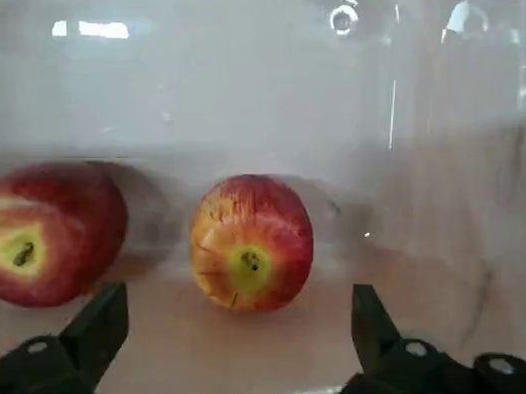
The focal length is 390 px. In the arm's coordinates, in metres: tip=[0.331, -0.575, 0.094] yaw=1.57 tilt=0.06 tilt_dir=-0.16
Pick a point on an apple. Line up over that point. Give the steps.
Apple: pixel (250, 240)
Going straight down, the gripper lands at: (246, 259)
Gap right in the picture ~ 0.002 m
Gap up in the picture ~ 0.009 m
Picture right, in the arm's axes = (cos(yaw), sin(yaw)) = (cos(1.57), sin(1.57)) = (0.001, 1.000)
Picture up, in the arm's axes = (-sin(yaw), cos(yaw)) = (-1.000, 0.001)
Move = gap right * picture right + gap up * picture up = 0.002 * (0.001, 1.000) + 0.009 * (-1.000, 0.001) = (-0.009, 0.002) m
New position = tip + move = (0.331, -0.575) + (-0.009, 0.002) = (0.322, -0.573) m
Length of the move = sqrt((-0.009)**2 + 0.002**2) = 0.009 m
Lined up before moving (within 0.02 m)? 0.009 < 0.02, so yes
